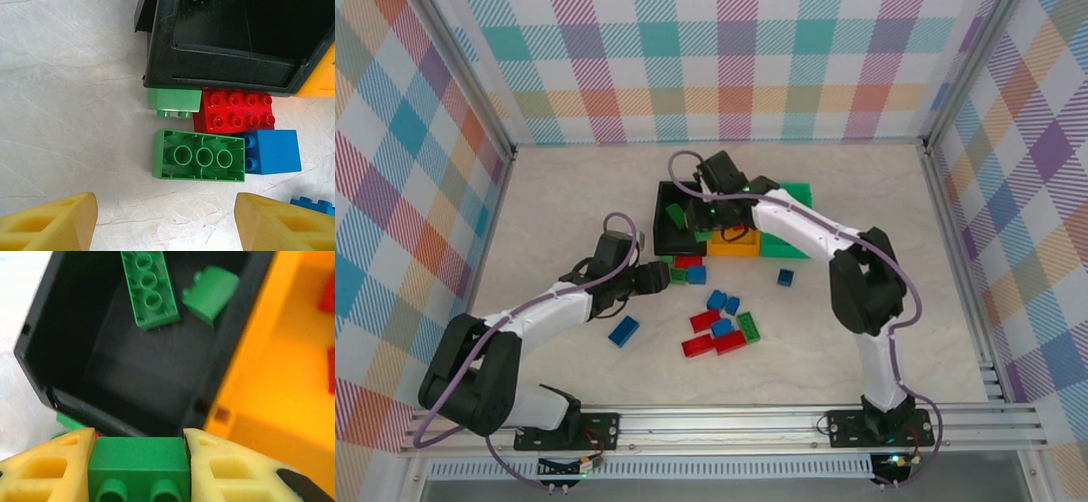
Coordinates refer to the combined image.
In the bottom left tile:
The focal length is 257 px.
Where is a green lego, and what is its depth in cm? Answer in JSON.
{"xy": [137, 455], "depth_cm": 7.2}
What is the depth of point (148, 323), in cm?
19.2
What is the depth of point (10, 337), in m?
0.264
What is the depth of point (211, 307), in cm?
16.5
